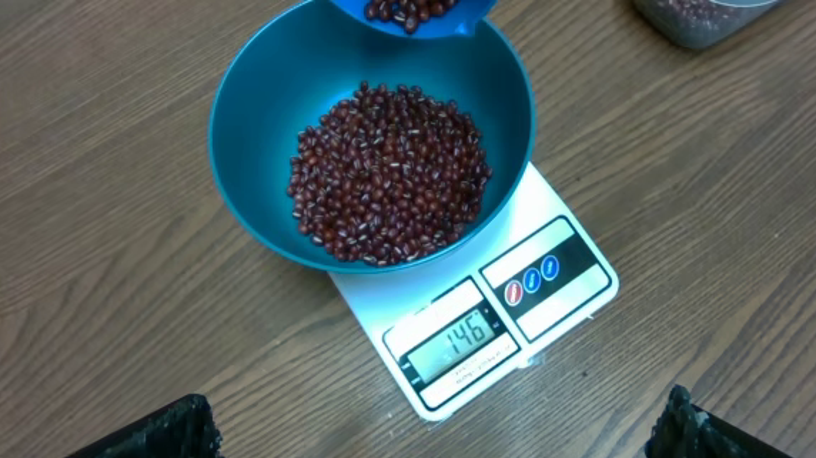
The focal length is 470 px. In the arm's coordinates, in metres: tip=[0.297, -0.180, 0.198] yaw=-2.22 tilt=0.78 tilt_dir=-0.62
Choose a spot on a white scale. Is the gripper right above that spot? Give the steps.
White scale: pixel (461, 314)
Going straight down, the gripper lands at: (450, 415)
Offset right in the image ≈ 0.007 m
Offset up in the image ≈ 0.060 m
Image right, in the arm's axes = (cos(yaw), sin(yaw)) = (cos(-2.22), sin(-2.22)) = (-0.605, -0.797)
Image up, in the arm's axes = (-sin(yaw), cos(yaw)) = (0.797, -0.605)
Move = offset right · image right + offset up · image up = 0.007 · (-0.605, -0.797) + 0.060 · (0.797, -0.605) = (0.044, -0.042) m
New position = tip + move = (0.297, -0.180) + (0.044, -0.042) = (0.341, -0.222) m
Length of the move = √(0.044² + (-0.042)²) = 0.061 m
Lined up (within 0.02 m)? 0.061 ≥ 0.02, so no
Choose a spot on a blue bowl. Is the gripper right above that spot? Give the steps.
Blue bowl: pixel (315, 52)
Going straight down, the gripper lands at: (450, 415)
Offset right in the image ≈ -0.082 m
Offset up in the image ≈ 0.210 m
Image right, in the arm's axes = (cos(yaw), sin(yaw)) = (cos(-2.22), sin(-2.22)) = (-0.605, -0.797)
Image up, in the arm's axes = (-sin(yaw), cos(yaw)) = (0.797, -0.605)
Move = offset right · image right + offset up · image up = -0.082 · (-0.605, -0.797) + 0.210 · (0.797, -0.605) = (0.217, -0.062) m
New position = tip + move = (0.297, -0.180) + (0.217, -0.062) = (0.514, -0.242) m
Length of the move = √(0.217² + (-0.062)²) = 0.226 m
Lined up (within 0.02 m)? 0.226 ≥ 0.02, so no
